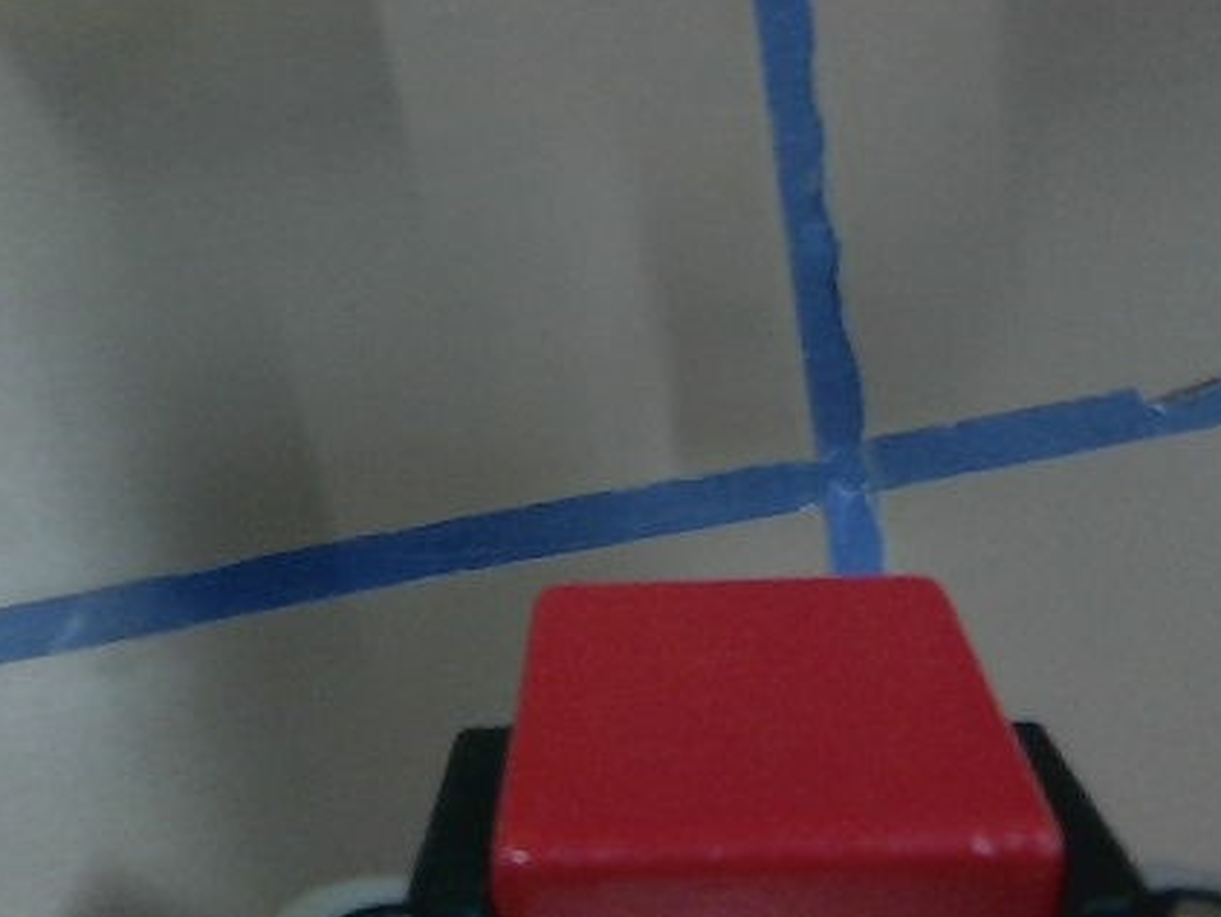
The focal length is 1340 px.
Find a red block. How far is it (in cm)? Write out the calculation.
Pixel: (765, 776)
Endpoints: (499, 791), (1043, 791)
Apparent span = 1043 - 499 = 544 px
Real span ≈ 5.1 cm
Distance from the camera = focal length · real span / apparent span = 1340 · 5.1 / 544 = 12.6 cm
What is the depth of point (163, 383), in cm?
21.8
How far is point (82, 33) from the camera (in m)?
0.21
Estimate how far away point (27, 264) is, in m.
0.21
